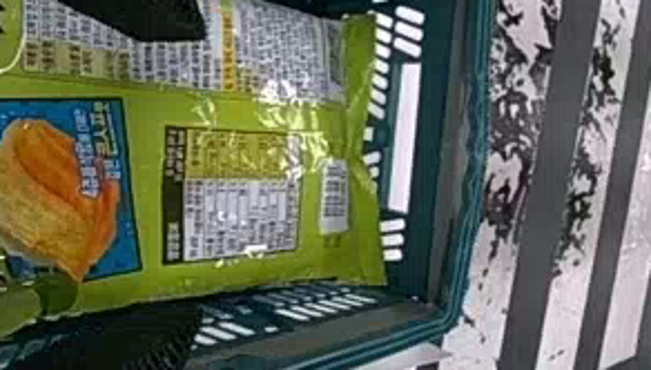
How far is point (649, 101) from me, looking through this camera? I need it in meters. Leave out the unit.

2.471

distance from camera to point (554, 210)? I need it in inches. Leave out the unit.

80.9

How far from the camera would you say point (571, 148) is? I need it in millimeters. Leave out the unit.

2063

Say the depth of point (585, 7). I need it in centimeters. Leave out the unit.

194.1

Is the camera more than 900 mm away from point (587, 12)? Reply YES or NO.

YES.

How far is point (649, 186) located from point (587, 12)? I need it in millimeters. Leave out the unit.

1297

